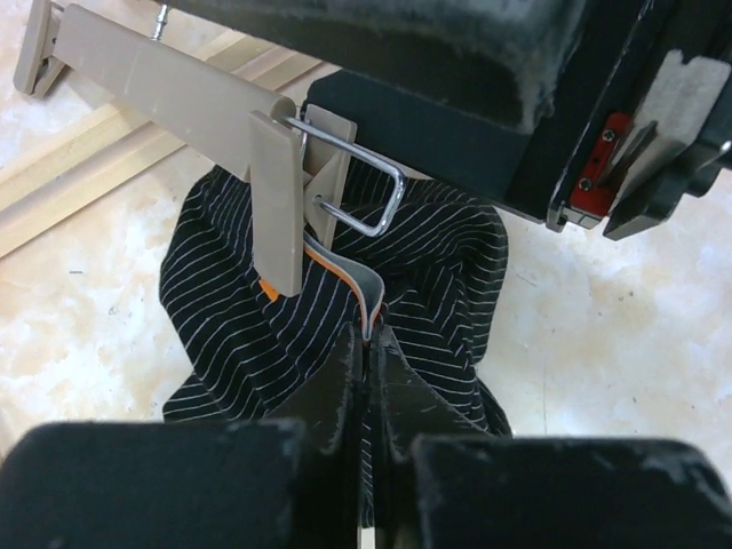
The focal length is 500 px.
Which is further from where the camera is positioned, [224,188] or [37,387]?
[37,387]

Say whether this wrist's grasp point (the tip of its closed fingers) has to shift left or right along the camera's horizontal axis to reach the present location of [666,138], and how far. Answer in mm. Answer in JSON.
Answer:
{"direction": "right", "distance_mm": 35}

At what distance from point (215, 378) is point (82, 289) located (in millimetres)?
140

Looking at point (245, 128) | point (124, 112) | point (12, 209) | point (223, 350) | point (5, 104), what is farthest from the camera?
point (5, 104)

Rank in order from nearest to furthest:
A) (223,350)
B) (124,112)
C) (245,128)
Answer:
(245,128), (223,350), (124,112)

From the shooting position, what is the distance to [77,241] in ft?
0.888

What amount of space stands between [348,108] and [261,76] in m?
0.129

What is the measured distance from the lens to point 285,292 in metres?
0.140

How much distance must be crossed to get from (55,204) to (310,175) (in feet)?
0.639

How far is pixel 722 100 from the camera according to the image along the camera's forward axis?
0.055m

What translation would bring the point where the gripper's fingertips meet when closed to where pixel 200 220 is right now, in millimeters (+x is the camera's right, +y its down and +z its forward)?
(-61, -39, 31)

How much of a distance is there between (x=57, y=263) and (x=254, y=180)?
0.196 metres

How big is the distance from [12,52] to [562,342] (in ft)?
1.154

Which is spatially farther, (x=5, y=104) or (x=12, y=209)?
(x=5, y=104)

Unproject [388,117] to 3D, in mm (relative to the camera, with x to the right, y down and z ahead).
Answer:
(6, -46, 143)

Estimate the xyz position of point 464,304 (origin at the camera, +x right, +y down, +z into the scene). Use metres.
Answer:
(0.041, 0.012, 0.202)

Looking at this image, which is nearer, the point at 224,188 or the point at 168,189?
the point at 224,188

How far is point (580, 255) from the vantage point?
243 millimetres

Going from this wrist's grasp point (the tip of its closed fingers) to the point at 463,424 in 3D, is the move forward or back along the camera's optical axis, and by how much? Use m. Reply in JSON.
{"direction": "back", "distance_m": 0.068}

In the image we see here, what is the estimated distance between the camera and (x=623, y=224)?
8.6 centimetres

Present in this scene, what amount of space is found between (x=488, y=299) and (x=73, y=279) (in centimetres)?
22.0

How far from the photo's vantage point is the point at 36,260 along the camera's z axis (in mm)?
272

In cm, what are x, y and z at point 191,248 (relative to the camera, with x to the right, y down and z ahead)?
(-6.3, -0.9, 17.8)

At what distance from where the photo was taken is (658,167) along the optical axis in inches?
2.77

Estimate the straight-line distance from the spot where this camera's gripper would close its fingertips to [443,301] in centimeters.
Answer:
5.8

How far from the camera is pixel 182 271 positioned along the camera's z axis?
0.178 m

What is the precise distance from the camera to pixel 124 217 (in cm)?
27.0
